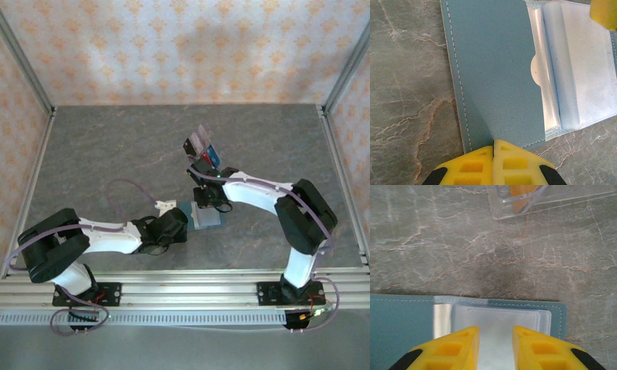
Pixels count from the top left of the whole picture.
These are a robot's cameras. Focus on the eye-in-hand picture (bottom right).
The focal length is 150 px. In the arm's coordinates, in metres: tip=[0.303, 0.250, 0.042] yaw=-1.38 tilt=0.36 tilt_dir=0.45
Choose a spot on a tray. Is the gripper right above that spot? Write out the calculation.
Tray: at (536, 200)
Where the gripper would land: (498, 318)
Offset right in the picture ~ 0.027 m
Offset up in the picture ~ 0.087 m
Picture right, in the arm's axes = (cos(yaw), sin(yaw)) = (cos(-1.38), sin(-1.38)) = (0.190, -0.982)
Picture up, in the arm's axes = (-sin(yaw), cos(yaw)) = (0.982, 0.190)
Move = offset right * picture right + offset up * picture up = 0.027 * (0.190, -0.982) + 0.087 * (0.982, 0.190) = (0.091, -0.010) m
New position = tip + move = (0.303, 0.250) + (0.091, -0.010) = (0.394, 0.240) m
Length of the move = sqrt(0.091**2 + (-0.010)**2) = 0.092 m
Lined up (within 0.02 m)? 0.092 >= 0.02, so no
